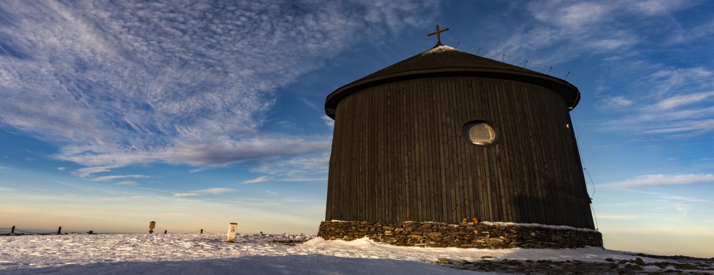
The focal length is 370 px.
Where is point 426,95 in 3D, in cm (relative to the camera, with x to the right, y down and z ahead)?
(256, -153, 1359)

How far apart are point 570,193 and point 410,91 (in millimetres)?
6778

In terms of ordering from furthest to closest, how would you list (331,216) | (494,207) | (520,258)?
1. (331,216)
2. (494,207)
3. (520,258)

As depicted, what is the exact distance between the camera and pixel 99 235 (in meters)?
14.6

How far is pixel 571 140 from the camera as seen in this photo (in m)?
14.7

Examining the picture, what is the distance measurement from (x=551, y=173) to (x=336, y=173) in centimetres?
798

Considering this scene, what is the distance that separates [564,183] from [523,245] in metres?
3.26

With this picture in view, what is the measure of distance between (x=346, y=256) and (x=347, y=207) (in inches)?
228

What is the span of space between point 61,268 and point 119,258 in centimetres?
145

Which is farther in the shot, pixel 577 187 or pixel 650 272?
pixel 577 187

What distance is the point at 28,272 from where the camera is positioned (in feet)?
16.9

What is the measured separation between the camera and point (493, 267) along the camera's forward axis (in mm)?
7859

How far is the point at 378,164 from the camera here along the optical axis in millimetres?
13422

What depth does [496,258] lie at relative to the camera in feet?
32.1

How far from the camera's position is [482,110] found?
13.1 meters

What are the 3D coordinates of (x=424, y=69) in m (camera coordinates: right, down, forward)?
(2.48, -2.48, 13.50)

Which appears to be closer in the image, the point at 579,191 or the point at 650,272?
the point at 650,272

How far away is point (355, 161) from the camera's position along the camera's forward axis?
46.8ft

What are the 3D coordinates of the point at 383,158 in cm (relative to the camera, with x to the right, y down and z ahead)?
(95, 76, 1338)

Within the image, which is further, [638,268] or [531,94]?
[531,94]

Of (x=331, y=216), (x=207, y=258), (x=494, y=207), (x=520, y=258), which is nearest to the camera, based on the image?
(x=207, y=258)

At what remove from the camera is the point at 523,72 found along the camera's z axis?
524 inches

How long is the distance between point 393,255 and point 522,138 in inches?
268
